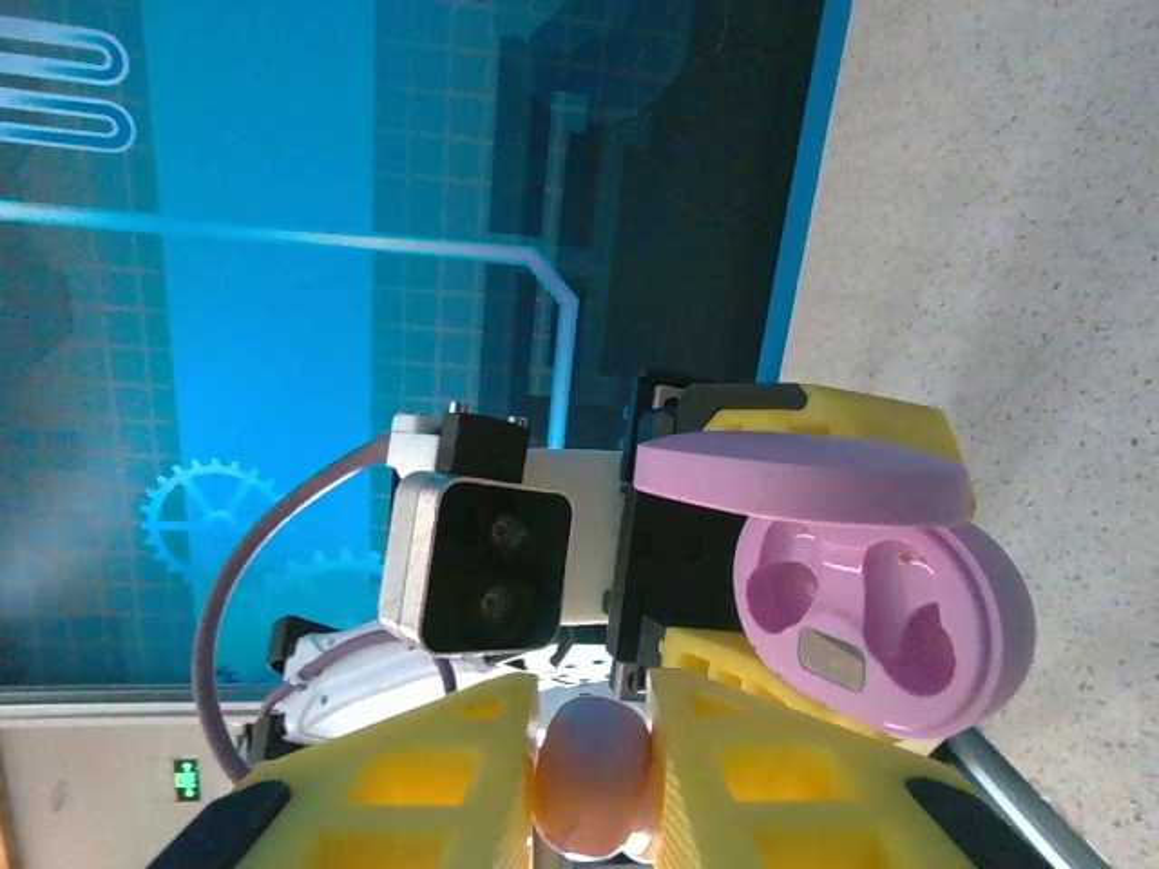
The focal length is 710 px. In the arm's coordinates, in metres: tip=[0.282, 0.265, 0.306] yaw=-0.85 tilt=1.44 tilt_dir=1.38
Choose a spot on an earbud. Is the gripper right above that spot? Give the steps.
Earbud: at (594, 779)
Going straight down, the gripper lands at: (988, 707)
Error right in the image: about 0.009 m, after correcting for the viewing angle (in raw pixels, the point is left of the landing spot)
Error up in the image: about -0.009 m
Image right, in the arm's axes = (cos(yaw), sin(yaw)) = (cos(-0.85), sin(-0.85)) = (0.660, -0.751)
Image up, in the arm's axes = (-sin(yaw), cos(yaw)) = (0.751, 0.660)
Move = error right * image right + error up * image up = 0.009 * (0.660, -0.751) + (-0.009) * (0.751, 0.660) = (-0.001, -0.013) m
New position = tip + move = (0.282, 0.265) + (-0.001, -0.013) = (0.281, 0.252) m
Distance to move = sqrt((-0.001)^2 + (-0.013)^2) = 0.013 m
Lined up (within 0.02 m)? 0.013 < 0.02, so yes
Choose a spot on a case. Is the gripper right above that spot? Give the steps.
Case: at (888, 625)
Going straight down, the gripper lands at: (988, 707)
Error right in the image: about -0.014 m
Error up in the image: about 0.015 m
Image right, in the arm's axes = (cos(yaw), sin(yaw)) = (cos(-0.85), sin(-0.85)) = (0.660, -0.751)
Image up, in the arm's axes = (-sin(yaw), cos(yaw)) = (0.751, 0.660)
Move = error right * image right + error up * image up = -0.014 * (0.660, -0.751) + 0.015 * (0.751, 0.660) = (0.002, 0.020) m
New position = tip + move = (0.282, 0.265) + (0.002, 0.020) = (0.284, 0.285) m
Distance to move = sqrt(0.002^2 + 0.020^2) = 0.02010 m
Lined up (within 0.02 m)? 0.02010 >= 0.02, so no
